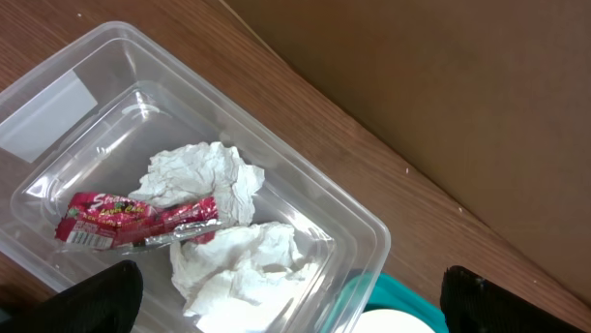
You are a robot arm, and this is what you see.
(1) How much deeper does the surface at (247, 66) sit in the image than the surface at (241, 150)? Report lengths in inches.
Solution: 2.9 inches
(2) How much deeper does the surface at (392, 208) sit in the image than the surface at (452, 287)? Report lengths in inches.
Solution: 12.7 inches
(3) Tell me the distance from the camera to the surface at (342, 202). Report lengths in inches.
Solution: 11.4 inches
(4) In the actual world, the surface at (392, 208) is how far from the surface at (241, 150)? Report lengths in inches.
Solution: 8.4 inches
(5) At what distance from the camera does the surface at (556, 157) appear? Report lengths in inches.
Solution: 11.7 inches
